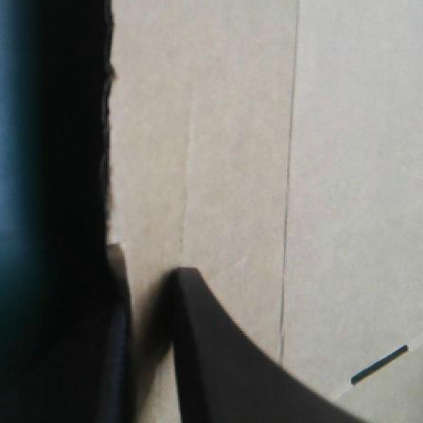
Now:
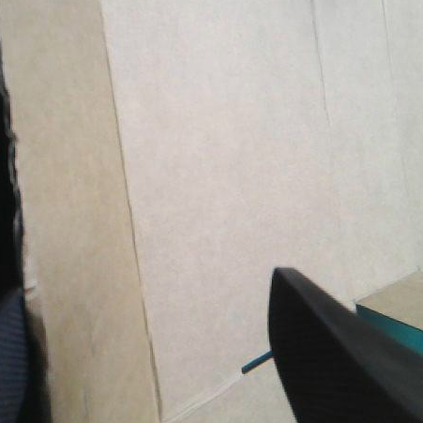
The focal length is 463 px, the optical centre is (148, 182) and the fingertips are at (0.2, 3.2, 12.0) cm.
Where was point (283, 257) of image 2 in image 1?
[402, 262]
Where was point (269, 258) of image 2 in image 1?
[392, 261]
